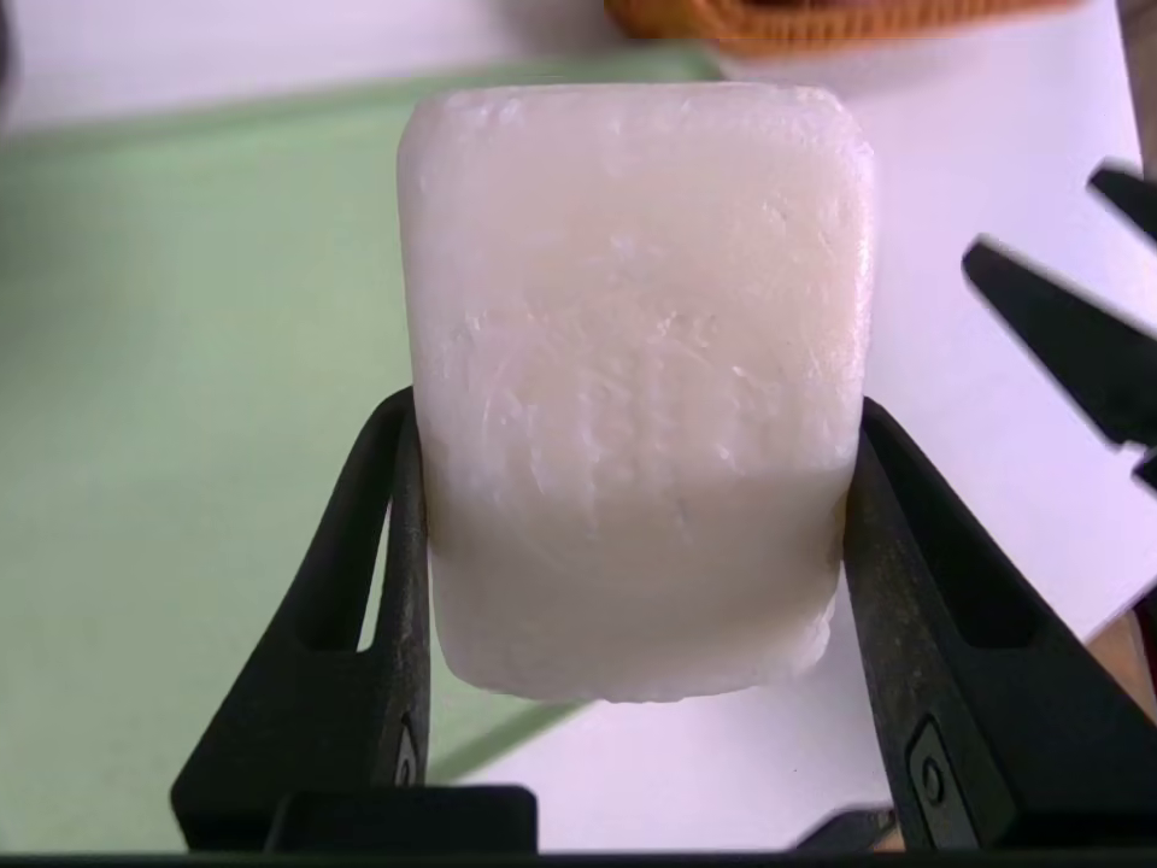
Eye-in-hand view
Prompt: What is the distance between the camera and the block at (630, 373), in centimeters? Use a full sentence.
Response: The z-distance from the camera to the block at (630, 373) is 9.6 centimeters.

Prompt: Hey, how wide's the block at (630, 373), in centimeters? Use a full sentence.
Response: From the image, the width of the block at (630, 373) is estimated at 5.7 centimeters.

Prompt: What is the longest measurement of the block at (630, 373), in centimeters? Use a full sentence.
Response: The object referred to as the block at (630, 373) is roughly 8.2 centimeters long.

